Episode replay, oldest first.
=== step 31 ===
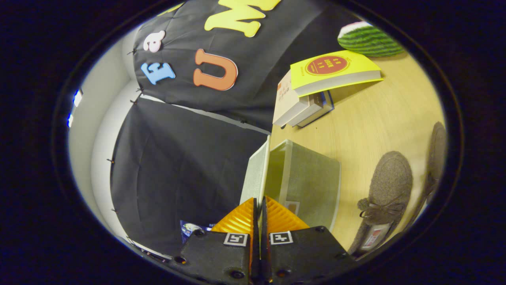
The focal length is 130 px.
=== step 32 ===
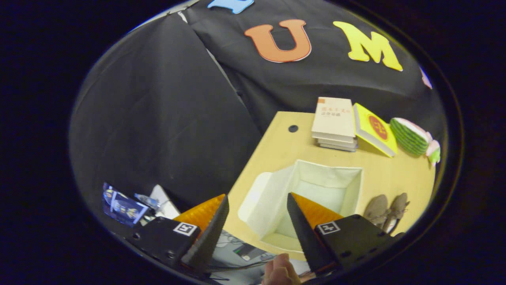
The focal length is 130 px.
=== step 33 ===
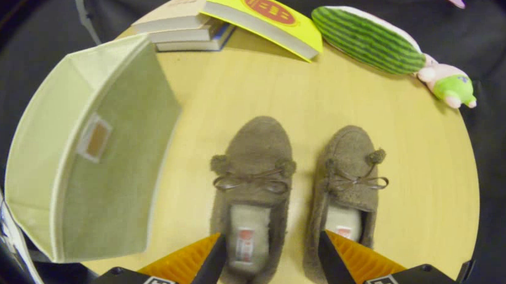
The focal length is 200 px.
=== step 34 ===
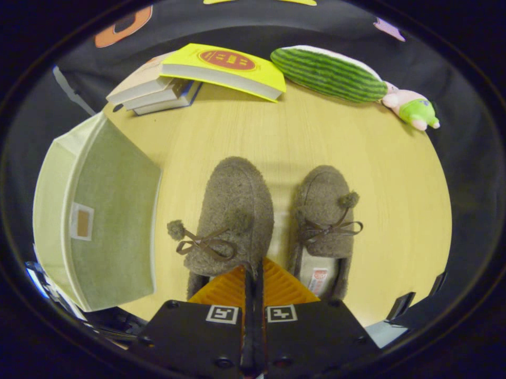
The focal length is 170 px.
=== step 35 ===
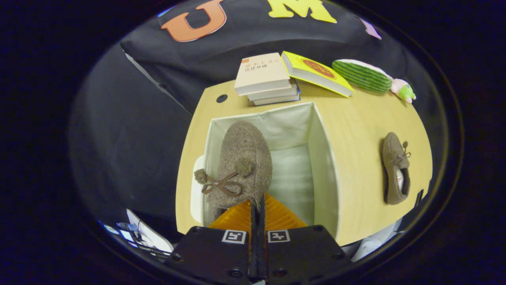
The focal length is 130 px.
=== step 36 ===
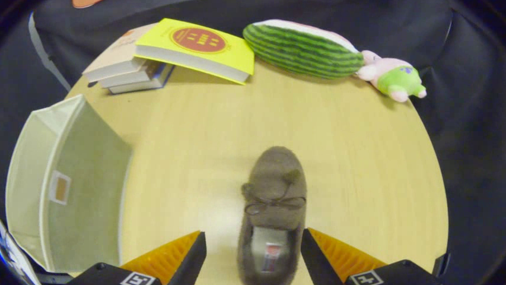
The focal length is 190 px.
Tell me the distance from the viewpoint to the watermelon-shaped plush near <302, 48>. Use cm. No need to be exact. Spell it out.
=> Thirty-seven centimetres
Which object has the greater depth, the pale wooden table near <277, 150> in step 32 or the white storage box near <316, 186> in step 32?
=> The pale wooden table
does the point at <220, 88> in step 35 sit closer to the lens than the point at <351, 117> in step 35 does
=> No
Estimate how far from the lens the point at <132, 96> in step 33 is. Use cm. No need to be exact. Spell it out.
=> Eighteen centimetres
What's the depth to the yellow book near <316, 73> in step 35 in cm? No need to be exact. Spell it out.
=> Twenty-nine centimetres
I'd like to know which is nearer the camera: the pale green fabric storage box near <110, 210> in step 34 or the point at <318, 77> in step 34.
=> The pale green fabric storage box near <110, 210> in step 34
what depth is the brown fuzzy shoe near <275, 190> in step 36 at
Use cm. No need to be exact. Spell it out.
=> Twenty-one centimetres
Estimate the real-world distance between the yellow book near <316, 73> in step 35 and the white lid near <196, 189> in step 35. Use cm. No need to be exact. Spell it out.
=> Fifty-five centimetres
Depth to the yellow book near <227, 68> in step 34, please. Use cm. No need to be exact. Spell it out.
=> Twenty-five centimetres
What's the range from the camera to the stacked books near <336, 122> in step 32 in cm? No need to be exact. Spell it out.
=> Forty-one centimetres
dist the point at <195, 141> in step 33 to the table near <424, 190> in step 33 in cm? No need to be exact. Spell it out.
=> Forty-three centimetres
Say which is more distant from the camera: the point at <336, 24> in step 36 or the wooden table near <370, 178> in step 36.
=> The point at <336, 24> in step 36
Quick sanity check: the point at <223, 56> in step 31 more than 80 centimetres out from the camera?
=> No
